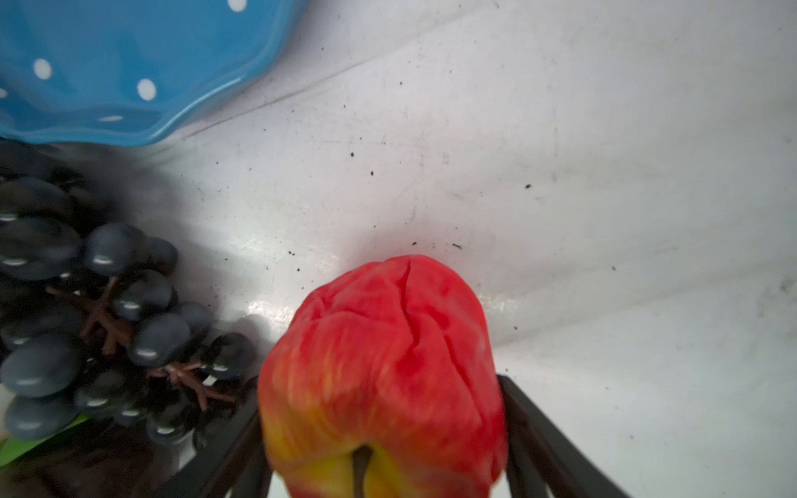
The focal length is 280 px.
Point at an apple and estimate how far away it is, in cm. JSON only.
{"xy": [347, 405], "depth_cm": 5.9}
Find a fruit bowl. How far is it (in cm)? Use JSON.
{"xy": [112, 69], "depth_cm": 10.7}
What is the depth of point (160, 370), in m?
0.11
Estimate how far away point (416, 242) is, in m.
0.12
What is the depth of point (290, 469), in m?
0.06
